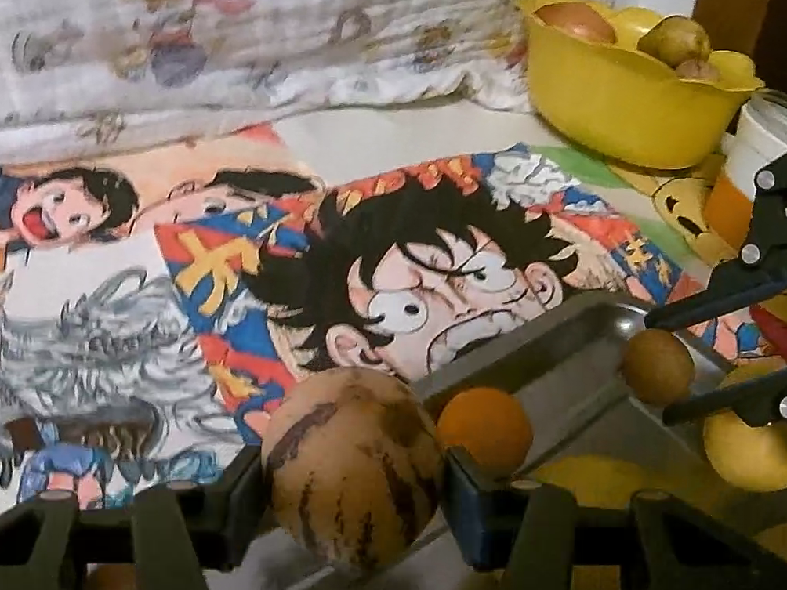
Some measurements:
[INFO] camera proximity the yellow bowl seen at column 623, row 105 vs the striped melon seen at column 354, row 473: The striped melon
[INFO] object width the striped melon seen at column 354, row 473: 5 cm
[INFO] straight-line distance the yellow bowl seen at column 623, row 105 to the striped melon seen at column 354, row 473: 35 cm
